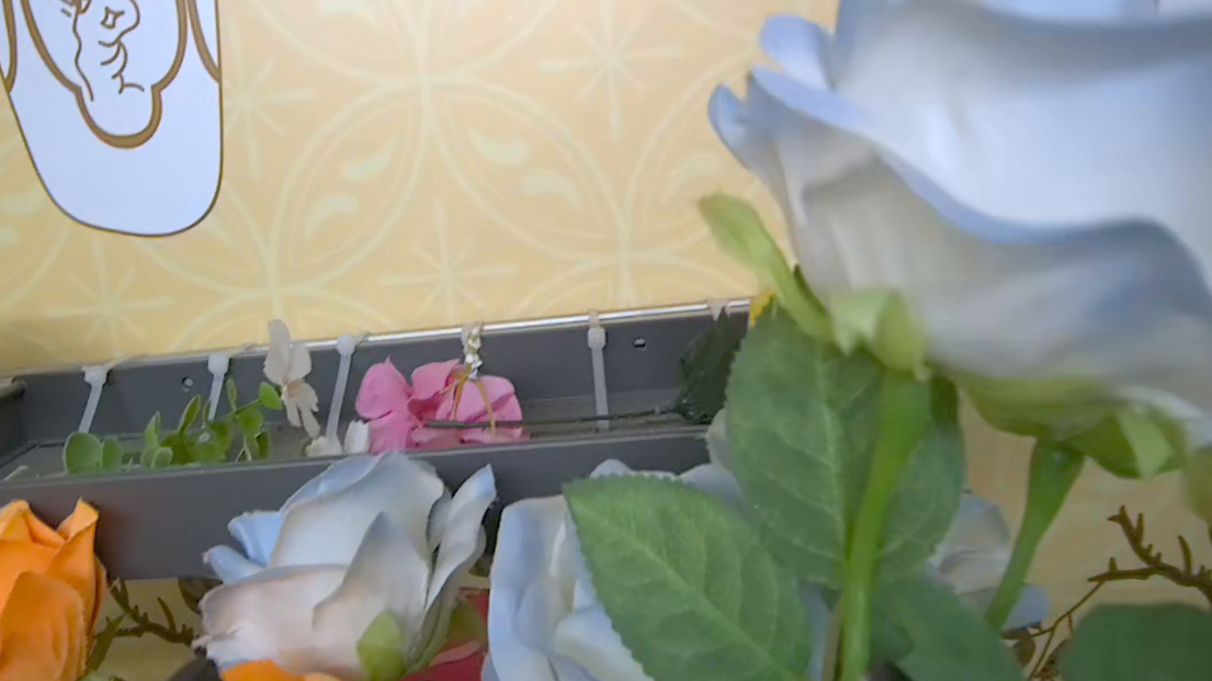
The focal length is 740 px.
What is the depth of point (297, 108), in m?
0.377
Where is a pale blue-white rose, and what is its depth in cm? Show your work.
Pixel: (367, 548)
Endpoints: (240, 544), (460, 588)
Apparent span = √((460 - 240)² + (588 - 544)²) = 224 px
Actual span ≈ 5.5 cm
Depth = focal length · actual span / apparent span = 740 · 5.5 / 224 = 18.2 cm
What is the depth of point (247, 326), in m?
0.397
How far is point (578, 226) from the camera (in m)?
0.382
